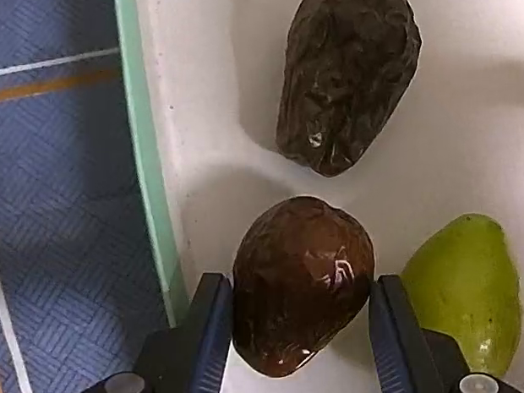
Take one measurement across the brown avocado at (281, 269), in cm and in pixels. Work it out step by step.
Real size ≈ 3.2 cm
Edges: (247, 232), (339, 332)
Size in the image = sqrt((339 - 247)^2 + (332 - 232)^2) = 136 px
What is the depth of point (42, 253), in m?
0.13
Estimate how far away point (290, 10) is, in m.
0.16
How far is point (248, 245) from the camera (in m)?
0.12
